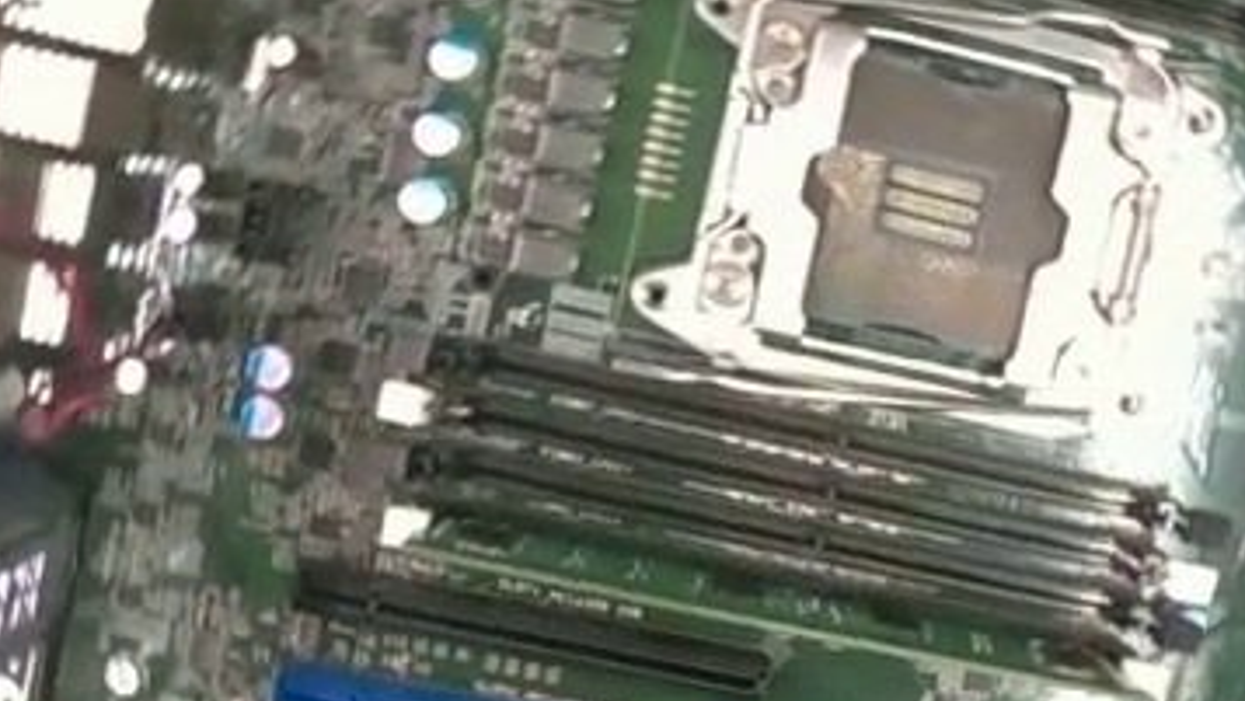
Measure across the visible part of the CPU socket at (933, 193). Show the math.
Actual size ~ 7.4 cm
Edge pixels: (897, 397), (968, 6)
Size in pixels = sqrt((968 - 897)**2 + (397 - 6)**2) = 397 px
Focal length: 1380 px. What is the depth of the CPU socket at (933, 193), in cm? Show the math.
Distance = focal length * actual size / size in pixels = 1380 * 7.4 / 397 = 25.7 cm
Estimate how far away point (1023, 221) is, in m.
0.26
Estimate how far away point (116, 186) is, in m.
0.25
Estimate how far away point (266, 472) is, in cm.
25.8
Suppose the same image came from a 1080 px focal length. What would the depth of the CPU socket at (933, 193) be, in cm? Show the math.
Distance = focal length * actual size / size in pixels = 1080 * 7.4 / 397 = 20.1 cm
